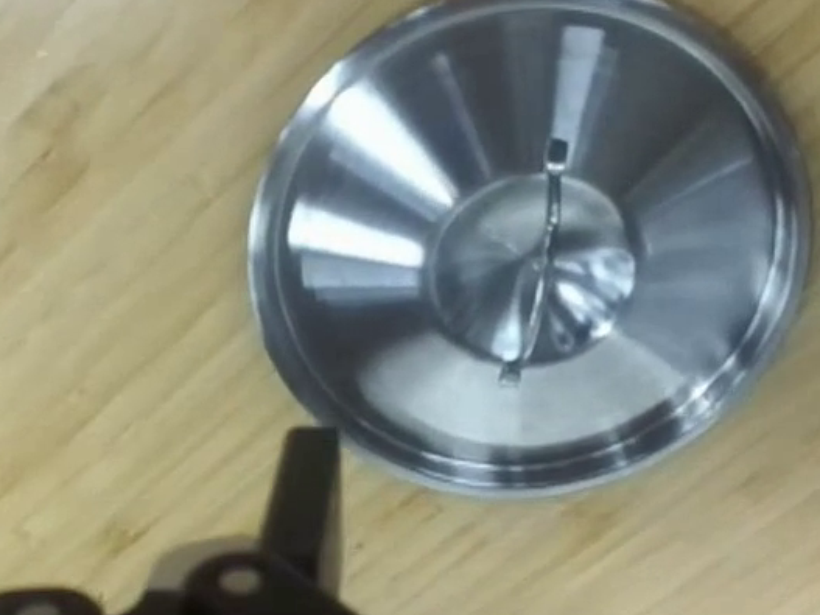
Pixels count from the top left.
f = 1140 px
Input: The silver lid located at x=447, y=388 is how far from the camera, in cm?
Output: That's 25.7 cm.
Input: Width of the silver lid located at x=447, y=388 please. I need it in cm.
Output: Around 11.7 cm, I'd say.
